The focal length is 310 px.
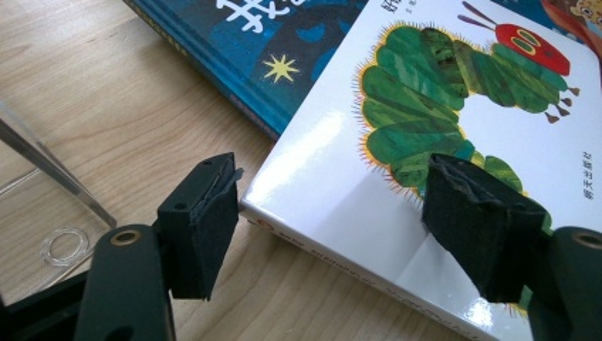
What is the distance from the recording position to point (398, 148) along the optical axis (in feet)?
0.355

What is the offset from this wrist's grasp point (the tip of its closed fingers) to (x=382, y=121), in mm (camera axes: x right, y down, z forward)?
(21, -26, 2)

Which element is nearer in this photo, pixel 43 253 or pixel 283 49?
pixel 43 253

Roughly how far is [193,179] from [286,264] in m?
0.069

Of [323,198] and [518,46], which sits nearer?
[323,198]

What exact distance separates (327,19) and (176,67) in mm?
85

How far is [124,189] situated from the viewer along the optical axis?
5.30 inches

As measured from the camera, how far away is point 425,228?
0.092 metres

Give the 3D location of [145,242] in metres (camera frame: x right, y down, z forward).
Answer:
(-0.033, 0.015, 0.064)

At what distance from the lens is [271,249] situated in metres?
0.135

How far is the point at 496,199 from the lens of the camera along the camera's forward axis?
0.067 m

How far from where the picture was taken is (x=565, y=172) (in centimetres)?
12.9

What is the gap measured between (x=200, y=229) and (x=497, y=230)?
64 mm

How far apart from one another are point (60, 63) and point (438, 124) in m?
0.185

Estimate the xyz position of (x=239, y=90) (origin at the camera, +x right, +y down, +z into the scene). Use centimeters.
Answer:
(-2.7, -3.5, 13.4)

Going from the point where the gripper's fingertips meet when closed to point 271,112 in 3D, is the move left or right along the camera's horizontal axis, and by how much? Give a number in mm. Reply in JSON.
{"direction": "left", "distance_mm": 22}

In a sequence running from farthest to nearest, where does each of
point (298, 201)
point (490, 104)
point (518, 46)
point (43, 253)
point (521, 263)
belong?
1. point (518, 46)
2. point (490, 104)
3. point (43, 253)
4. point (298, 201)
5. point (521, 263)

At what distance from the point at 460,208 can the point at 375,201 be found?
2.4 centimetres

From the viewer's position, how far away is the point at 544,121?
140 mm

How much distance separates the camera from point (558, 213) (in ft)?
0.338

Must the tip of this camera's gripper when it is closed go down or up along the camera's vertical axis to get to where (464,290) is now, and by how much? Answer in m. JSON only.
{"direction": "down", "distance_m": 0.027}

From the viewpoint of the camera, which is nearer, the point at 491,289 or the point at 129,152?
the point at 491,289

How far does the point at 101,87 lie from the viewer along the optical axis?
15.4 cm

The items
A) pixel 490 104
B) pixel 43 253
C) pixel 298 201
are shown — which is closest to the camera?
pixel 298 201

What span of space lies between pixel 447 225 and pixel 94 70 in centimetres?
17.7

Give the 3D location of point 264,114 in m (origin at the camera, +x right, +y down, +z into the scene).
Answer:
(-0.015, -0.024, 0.131)

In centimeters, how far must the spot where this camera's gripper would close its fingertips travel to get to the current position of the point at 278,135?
3.3
